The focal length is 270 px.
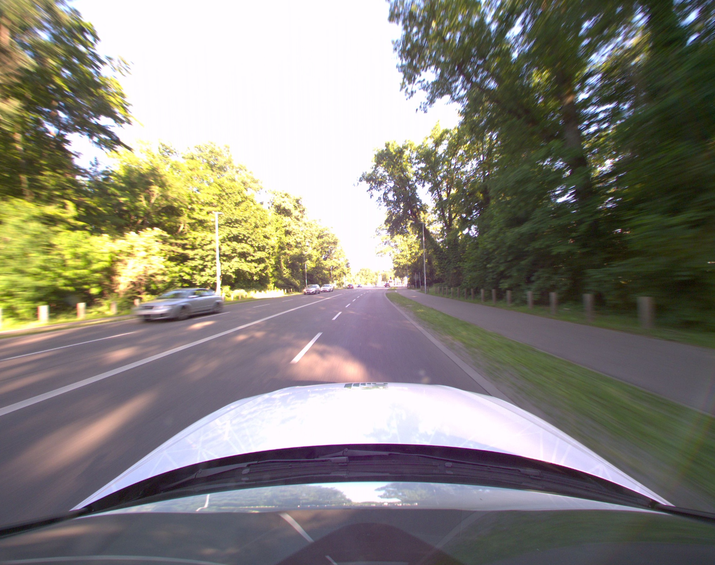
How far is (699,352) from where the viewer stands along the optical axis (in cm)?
497

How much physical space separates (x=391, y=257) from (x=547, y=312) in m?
62.7

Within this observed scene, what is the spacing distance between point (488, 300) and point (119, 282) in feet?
81.4

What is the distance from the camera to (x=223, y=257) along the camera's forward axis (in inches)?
1132

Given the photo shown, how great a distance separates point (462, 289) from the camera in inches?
854

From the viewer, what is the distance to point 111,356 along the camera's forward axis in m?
5.65

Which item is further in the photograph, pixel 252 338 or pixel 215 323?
pixel 215 323

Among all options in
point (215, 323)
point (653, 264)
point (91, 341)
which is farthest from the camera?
point (215, 323)

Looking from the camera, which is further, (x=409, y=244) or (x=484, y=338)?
(x=409, y=244)

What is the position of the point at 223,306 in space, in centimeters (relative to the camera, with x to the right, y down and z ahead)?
(-767, 137, 1476)

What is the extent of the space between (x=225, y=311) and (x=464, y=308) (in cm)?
1301

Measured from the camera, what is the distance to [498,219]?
12.5 m

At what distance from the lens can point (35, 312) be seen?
12.6m

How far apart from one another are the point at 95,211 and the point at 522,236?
2680cm

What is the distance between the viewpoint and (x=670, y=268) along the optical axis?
6.22 meters

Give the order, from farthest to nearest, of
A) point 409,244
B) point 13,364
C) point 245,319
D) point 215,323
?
point 409,244, point 245,319, point 215,323, point 13,364

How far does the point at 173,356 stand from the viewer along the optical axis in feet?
18.6

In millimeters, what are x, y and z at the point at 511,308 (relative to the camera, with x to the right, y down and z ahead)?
(7178, 1299, 12921)

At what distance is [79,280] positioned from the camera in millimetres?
16058

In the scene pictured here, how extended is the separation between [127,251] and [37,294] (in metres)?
6.14

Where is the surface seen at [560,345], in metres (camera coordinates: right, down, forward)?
(4.39, 1.41, 5.92)

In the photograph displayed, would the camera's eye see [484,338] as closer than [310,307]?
Yes

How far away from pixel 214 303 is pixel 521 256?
17138 mm
